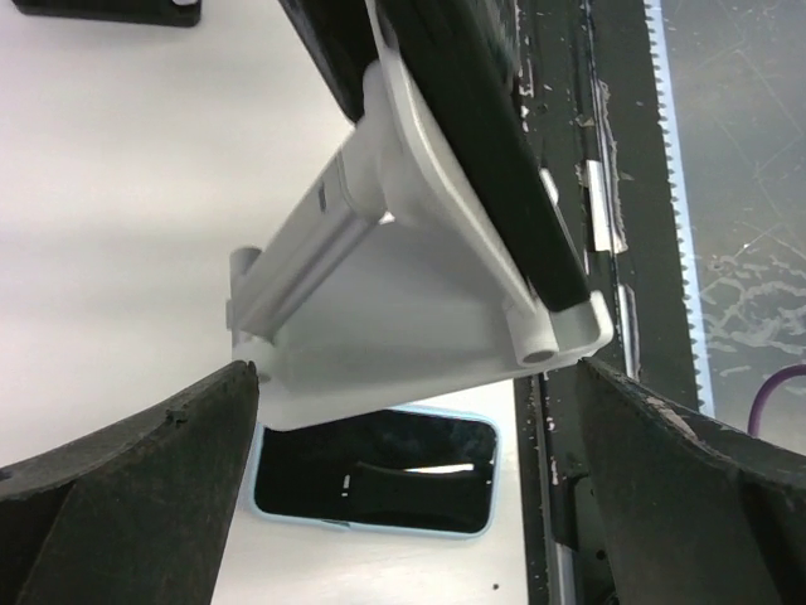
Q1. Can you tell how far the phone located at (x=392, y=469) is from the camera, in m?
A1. 0.332

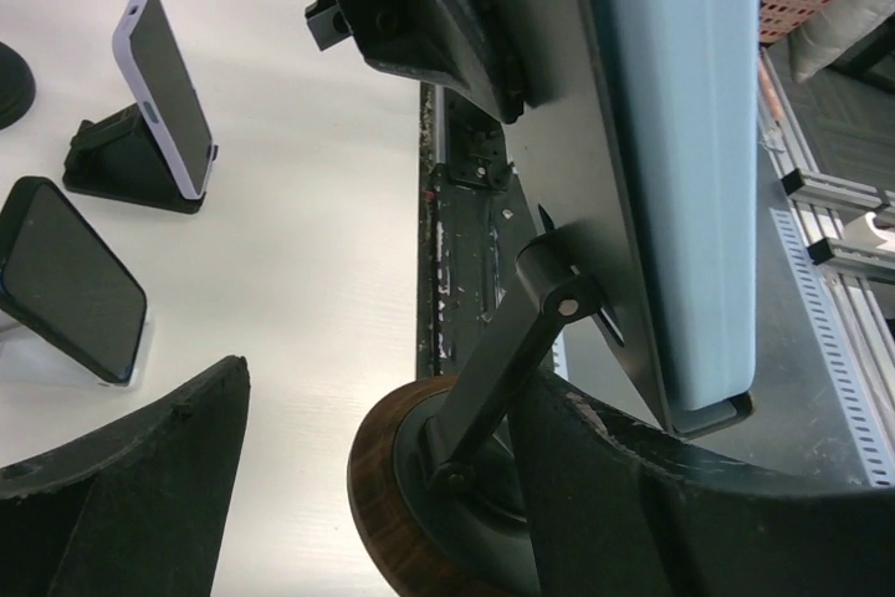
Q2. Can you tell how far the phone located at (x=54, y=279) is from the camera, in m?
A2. 0.297

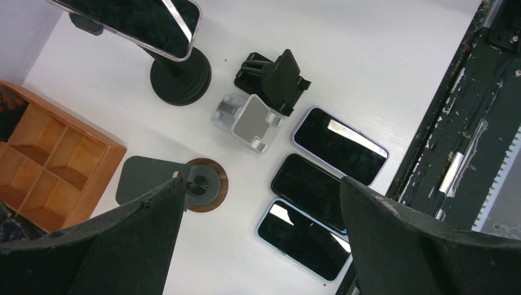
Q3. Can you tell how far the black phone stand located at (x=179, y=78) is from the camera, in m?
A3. 0.467

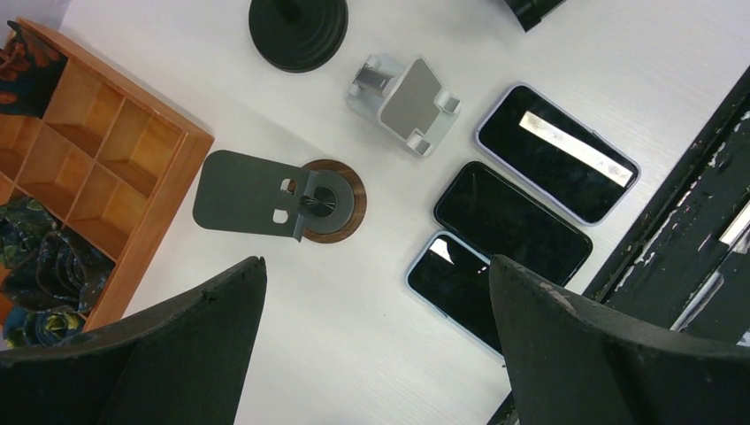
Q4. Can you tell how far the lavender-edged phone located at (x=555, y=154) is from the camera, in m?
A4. 0.371

